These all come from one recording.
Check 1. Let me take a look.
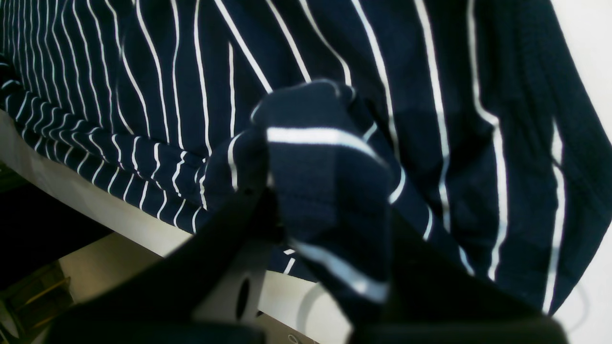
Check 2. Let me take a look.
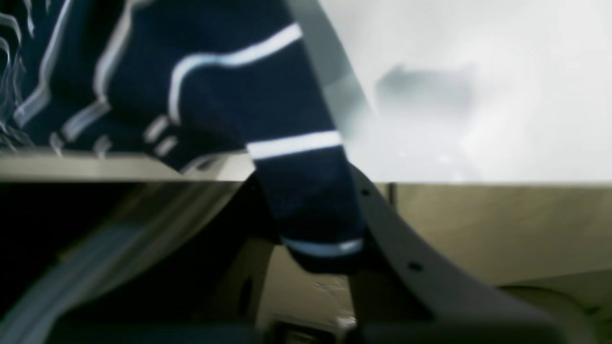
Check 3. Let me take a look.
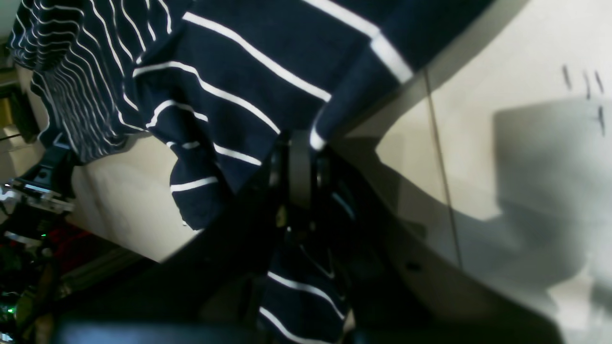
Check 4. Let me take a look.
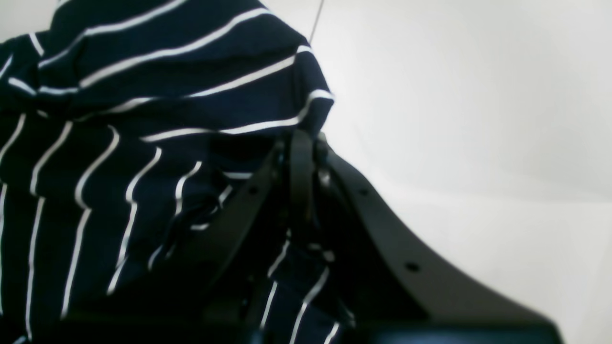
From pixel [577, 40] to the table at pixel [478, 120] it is 4.3 in.
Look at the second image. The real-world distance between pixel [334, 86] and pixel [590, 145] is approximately 4.9 in.
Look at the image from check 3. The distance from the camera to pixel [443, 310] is 1.9 in.
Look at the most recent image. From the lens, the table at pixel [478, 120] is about 8.0 in away.
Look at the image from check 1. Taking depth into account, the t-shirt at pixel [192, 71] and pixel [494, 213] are 8.5 in apart.
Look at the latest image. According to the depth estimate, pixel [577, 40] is 8.2 in from the camera.
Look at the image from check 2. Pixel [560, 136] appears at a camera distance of 4.8 in.
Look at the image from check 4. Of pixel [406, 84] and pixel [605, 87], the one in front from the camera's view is pixel [406, 84].
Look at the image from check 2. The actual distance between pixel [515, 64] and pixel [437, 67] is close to 1.2 in.
